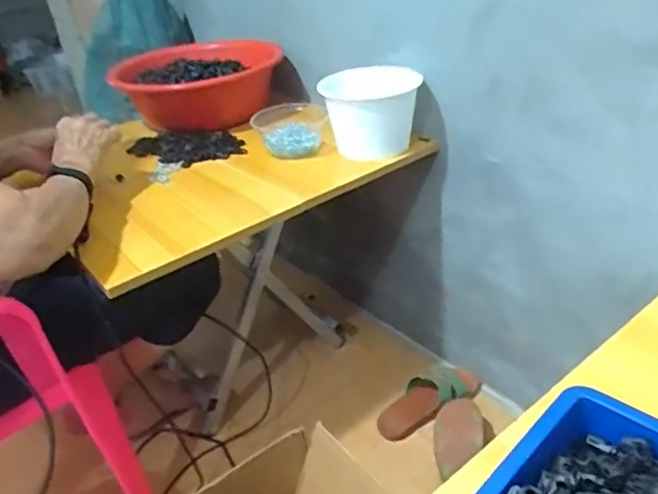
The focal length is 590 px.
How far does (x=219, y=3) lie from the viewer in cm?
128.4

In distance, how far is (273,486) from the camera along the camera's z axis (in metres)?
0.832

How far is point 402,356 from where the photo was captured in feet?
4.023

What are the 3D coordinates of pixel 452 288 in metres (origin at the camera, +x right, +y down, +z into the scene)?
(0.233, 0.078, 1.113)

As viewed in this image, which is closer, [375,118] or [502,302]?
[375,118]

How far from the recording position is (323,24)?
3.661 feet

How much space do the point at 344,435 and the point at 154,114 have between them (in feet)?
2.319

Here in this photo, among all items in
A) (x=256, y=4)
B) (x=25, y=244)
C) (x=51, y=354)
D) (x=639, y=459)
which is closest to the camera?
(x=639, y=459)

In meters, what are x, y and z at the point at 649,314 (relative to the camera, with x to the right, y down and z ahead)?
(0.319, 0.067, 0.585)

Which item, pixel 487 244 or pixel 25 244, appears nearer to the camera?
pixel 25 244

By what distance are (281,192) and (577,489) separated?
0.767 meters

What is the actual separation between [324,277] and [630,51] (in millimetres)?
946

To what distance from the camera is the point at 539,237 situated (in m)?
0.914

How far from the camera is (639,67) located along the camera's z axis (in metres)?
0.697

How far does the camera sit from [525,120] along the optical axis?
32.67 inches

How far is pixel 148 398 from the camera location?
3.592 feet

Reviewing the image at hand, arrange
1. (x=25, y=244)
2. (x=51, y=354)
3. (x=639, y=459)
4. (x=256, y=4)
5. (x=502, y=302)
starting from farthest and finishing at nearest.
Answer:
1. (x=256, y=4)
2. (x=502, y=302)
3. (x=51, y=354)
4. (x=25, y=244)
5. (x=639, y=459)

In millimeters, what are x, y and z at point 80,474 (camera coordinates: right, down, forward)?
(-452, 414, 1071)

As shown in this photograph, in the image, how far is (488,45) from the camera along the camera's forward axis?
2.781 ft

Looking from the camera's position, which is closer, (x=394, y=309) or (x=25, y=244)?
(x=25, y=244)

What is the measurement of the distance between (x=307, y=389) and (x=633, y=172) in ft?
2.467

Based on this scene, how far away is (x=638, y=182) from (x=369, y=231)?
801mm

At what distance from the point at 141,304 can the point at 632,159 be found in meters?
0.711
